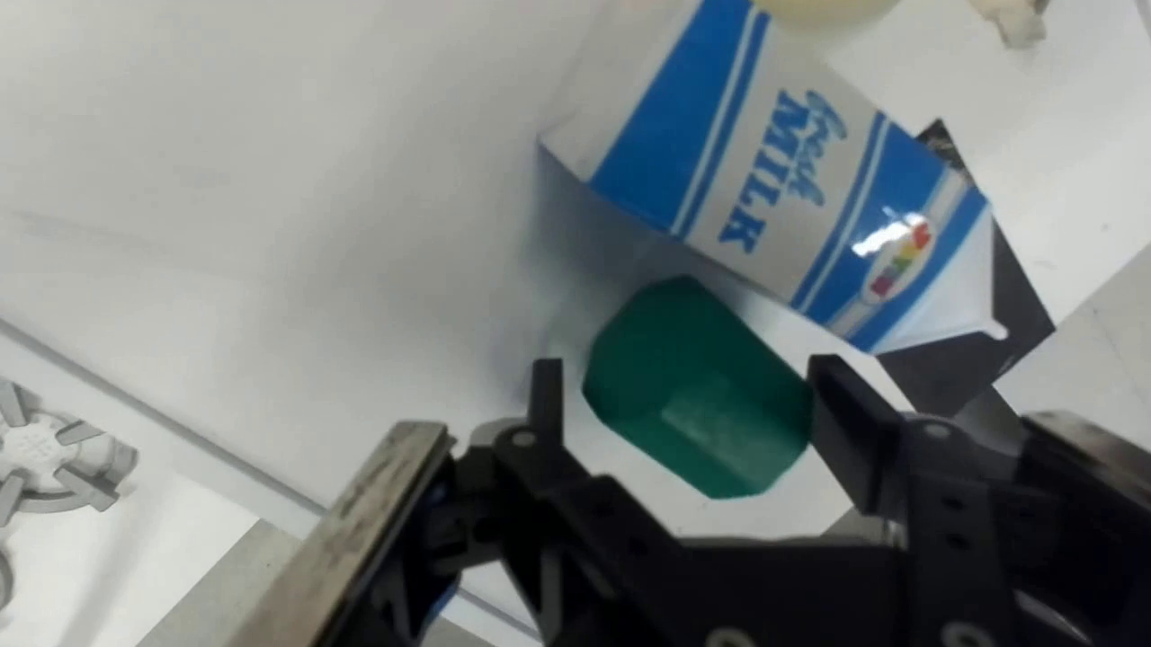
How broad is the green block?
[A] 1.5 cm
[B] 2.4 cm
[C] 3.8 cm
[C] 3.8 cm
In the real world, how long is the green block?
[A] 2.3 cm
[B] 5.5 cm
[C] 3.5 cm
[B] 5.5 cm
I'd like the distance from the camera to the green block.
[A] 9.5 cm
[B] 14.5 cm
[B] 14.5 cm
